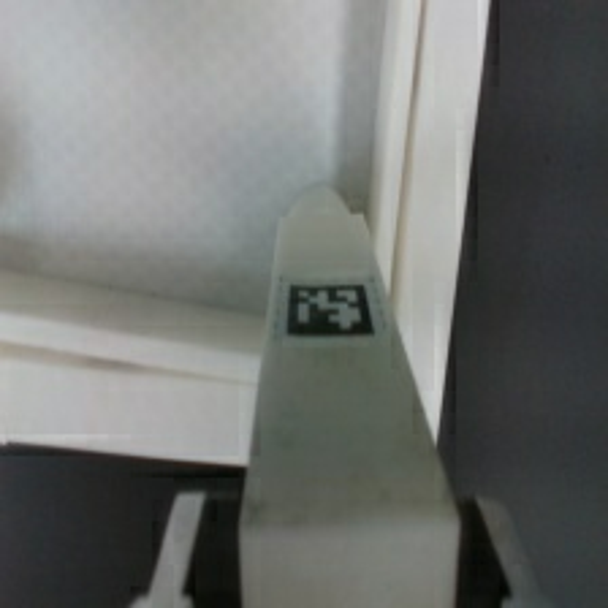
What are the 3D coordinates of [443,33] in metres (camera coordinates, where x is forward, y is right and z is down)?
(0.147, 0.046, -0.051)

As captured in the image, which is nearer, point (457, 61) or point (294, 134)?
point (457, 61)

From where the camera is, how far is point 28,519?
0.213m

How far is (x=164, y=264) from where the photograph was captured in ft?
0.612

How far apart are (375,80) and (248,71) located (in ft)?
0.169

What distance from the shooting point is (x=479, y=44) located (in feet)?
0.482

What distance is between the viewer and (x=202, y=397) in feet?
0.558

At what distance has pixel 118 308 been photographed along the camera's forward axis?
7.18 inches

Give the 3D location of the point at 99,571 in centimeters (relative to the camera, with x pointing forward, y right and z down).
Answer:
(21.9, -10.7, 7.8)

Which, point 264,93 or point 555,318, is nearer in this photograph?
point 264,93

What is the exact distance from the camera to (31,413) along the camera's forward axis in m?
0.169

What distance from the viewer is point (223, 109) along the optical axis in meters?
0.175

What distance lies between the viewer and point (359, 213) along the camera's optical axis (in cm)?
18.4

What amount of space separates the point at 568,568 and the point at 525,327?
85mm

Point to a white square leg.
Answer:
(332, 408)

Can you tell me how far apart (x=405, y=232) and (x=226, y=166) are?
2.96 inches

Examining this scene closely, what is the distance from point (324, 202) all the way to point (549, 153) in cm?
9.7

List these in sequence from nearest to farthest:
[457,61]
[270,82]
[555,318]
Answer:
1. [457,61]
2. [270,82]
3. [555,318]
